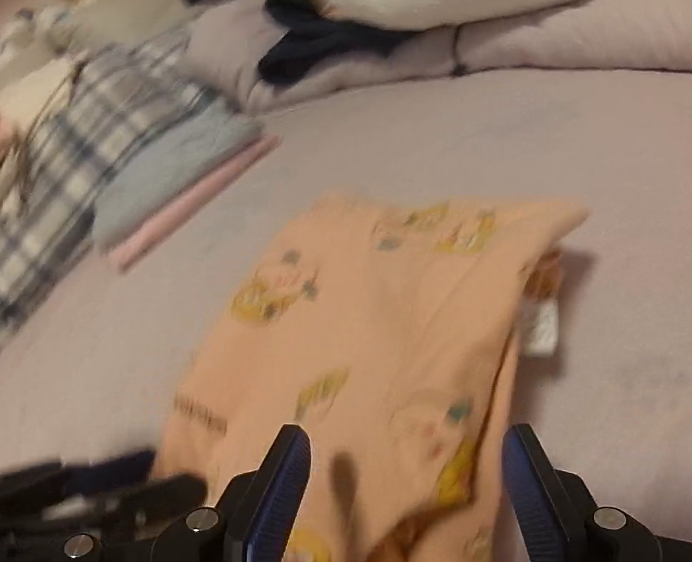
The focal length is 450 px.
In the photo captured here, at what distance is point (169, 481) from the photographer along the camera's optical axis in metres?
0.175

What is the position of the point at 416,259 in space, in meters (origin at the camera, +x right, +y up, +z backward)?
(0.029, 0.009, -0.180)

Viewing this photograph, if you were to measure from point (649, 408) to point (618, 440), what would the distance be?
0.058ft

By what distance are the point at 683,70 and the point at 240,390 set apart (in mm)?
454

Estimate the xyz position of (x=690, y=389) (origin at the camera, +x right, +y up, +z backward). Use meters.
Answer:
(0.126, -0.038, -0.124)

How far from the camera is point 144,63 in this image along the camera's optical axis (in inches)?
31.55

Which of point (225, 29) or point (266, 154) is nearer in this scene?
point (266, 154)

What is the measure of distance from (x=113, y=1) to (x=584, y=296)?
1312 mm

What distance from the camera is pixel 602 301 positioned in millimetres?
173

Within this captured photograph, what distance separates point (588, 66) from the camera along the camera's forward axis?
36.9cm

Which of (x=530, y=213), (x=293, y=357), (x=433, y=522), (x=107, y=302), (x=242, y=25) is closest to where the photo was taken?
(x=433, y=522)

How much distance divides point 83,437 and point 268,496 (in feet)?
0.927

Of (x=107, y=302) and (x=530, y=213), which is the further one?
(x=107, y=302)

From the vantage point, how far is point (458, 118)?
390 millimetres

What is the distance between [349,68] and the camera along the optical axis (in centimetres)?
59.5

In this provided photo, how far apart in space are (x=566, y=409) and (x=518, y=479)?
70 millimetres

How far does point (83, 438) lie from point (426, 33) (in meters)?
0.565

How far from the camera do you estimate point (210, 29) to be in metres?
0.757

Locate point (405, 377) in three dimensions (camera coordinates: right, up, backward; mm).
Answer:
(19, -30, -136)

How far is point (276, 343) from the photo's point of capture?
211mm

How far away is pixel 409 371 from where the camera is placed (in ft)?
0.449

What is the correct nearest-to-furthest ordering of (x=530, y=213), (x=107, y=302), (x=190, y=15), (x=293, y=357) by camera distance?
(x=530, y=213) < (x=293, y=357) < (x=107, y=302) < (x=190, y=15)

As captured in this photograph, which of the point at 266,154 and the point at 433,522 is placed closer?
the point at 433,522
